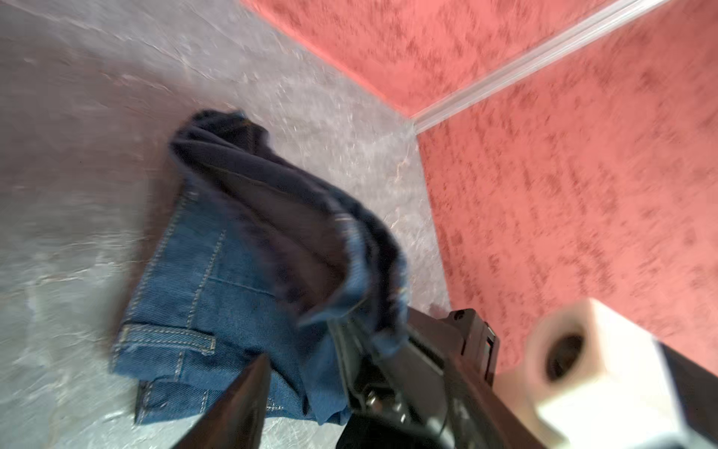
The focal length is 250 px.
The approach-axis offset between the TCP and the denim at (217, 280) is 12.3cm.
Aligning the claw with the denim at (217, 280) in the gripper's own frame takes 12.3cm to the left and 5.8cm down.
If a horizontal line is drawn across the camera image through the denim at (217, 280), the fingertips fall below it.
